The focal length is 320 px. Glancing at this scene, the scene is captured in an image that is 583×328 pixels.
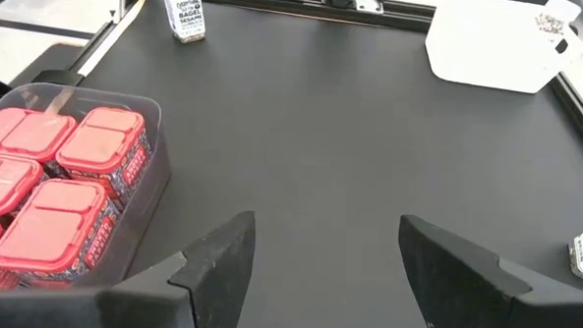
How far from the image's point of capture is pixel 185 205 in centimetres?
32.7

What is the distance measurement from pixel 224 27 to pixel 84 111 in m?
0.307

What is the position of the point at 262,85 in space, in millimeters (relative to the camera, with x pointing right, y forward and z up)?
(-42, 460, 111)

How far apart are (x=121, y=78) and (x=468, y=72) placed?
51.3 cm

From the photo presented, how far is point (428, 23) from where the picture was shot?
0.594 metres

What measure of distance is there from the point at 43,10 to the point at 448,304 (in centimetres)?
307.0

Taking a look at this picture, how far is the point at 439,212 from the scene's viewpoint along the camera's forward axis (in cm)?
34.7

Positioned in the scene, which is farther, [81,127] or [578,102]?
[578,102]

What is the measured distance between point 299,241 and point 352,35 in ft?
1.346

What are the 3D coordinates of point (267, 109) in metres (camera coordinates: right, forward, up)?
(-0.031, 0.429, 0.072)

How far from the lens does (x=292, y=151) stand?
1.266ft

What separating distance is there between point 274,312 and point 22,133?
0.254 metres

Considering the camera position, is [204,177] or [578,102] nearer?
[204,177]

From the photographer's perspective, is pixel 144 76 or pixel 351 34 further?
pixel 351 34

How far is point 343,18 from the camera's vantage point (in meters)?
0.597

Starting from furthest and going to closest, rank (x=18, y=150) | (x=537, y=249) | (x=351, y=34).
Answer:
(x=351, y=34), (x=537, y=249), (x=18, y=150)

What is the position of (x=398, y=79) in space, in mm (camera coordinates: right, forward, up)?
(168, 500, 133)

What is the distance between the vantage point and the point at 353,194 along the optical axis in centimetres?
35.3

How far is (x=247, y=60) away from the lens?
49.5 centimetres

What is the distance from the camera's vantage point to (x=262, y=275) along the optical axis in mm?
288

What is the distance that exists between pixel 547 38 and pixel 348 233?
18.48 inches

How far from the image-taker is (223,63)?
1.594ft

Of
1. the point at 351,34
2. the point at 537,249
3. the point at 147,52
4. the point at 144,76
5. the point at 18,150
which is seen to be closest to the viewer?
the point at 18,150
